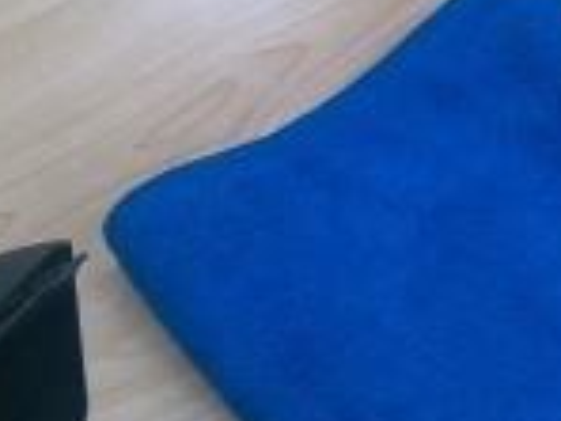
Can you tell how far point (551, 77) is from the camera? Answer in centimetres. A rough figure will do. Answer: About 23 cm from the camera.
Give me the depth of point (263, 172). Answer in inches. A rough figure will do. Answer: About 8 in from the camera.
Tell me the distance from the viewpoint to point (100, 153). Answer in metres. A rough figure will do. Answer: About 0.23 m from the camera.
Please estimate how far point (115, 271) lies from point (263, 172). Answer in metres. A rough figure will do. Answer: Straight line: 0.04 m.
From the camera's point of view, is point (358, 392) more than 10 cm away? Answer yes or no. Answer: yes
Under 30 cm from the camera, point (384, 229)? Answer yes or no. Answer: yes
